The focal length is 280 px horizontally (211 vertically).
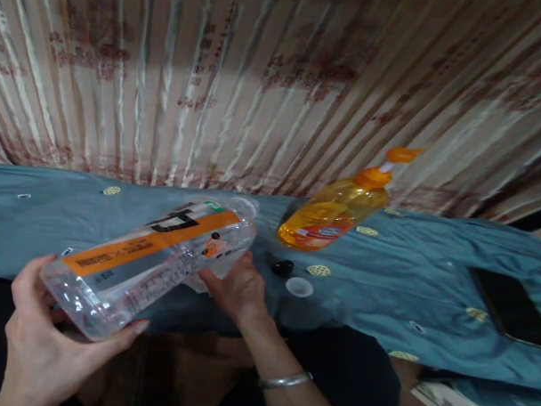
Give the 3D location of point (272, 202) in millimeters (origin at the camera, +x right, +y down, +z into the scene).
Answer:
(0, 0, 679)

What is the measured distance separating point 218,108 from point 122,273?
787mm

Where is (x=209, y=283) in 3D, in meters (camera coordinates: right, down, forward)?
(-0.081, 0.148, 0.389)

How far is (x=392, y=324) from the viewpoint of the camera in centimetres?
53.8

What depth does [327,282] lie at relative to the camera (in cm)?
55.8

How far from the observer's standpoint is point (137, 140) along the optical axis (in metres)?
0.870

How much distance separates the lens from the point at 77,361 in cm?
16.0

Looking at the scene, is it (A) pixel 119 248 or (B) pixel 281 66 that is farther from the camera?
(B) pixel 281 66

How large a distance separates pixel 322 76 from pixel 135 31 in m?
0.481

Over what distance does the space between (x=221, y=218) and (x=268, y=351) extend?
0.704 ft

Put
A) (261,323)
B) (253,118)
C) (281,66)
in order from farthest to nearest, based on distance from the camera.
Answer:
(253,118)
(281,66)
(261,323)

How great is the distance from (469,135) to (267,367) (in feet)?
3.738

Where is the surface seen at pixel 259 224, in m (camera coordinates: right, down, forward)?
(-0.026, 0.058, 0.624)

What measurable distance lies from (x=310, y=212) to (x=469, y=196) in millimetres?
978

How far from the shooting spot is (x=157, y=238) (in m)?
0.216

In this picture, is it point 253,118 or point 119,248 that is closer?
point 119,248

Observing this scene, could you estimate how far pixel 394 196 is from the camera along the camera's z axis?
4.302 feet

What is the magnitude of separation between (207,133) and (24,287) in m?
0.832

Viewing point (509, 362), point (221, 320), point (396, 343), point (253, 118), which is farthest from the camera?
point (253, 118)

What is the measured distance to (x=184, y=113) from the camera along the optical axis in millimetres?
813

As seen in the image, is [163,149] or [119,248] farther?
[163,149]

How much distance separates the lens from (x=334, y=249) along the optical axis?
0.627 meters

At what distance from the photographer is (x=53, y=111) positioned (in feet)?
2.505
